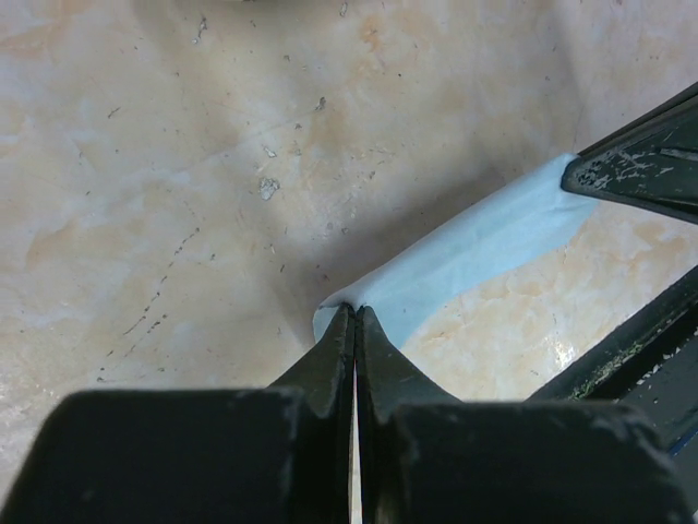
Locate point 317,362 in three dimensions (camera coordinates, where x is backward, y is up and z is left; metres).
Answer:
(-0.095, -0.022, 0.008)

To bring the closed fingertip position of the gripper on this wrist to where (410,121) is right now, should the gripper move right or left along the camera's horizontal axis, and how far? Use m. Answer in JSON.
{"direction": "right", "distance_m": 0.025}

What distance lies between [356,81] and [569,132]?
13.0 centimetres

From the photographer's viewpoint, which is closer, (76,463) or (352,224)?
(76,463)

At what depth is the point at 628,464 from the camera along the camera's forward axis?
3.0cm

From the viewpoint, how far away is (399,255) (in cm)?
16.0

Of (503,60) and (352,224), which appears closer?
(352,224)

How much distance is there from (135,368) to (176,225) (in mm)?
57

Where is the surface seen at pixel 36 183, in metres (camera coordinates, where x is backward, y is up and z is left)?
(-0.147, 0.028, 0.111)

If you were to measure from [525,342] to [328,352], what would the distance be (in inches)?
6.66

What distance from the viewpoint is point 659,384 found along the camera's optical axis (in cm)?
28.0

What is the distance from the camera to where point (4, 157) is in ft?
0.47

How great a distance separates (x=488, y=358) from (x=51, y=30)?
23.4 centimetres

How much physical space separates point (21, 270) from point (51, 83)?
0.07m

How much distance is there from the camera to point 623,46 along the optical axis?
0.25 metres

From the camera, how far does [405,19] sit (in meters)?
0.20

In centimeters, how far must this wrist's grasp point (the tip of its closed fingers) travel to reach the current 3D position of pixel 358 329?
2.7

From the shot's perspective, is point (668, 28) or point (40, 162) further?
point (668, 28)

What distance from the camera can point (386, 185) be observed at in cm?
19.7

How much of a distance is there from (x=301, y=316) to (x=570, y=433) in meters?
0.16

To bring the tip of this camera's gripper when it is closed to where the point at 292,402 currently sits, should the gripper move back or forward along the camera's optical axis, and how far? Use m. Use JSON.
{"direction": "back", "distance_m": 0.113}

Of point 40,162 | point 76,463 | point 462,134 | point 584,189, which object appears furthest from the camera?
point 462,134

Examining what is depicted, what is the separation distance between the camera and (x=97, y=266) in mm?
156

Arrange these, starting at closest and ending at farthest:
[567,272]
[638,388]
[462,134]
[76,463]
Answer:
[76,463] → [462,134] → [567,272] → [638,388]

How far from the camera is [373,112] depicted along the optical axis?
0.19m

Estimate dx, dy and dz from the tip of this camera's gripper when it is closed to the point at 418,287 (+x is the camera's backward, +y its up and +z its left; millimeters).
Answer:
(-14, 10, -23)

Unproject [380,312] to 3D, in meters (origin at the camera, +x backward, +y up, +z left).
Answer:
(-0.157, -0.018, -0.009)
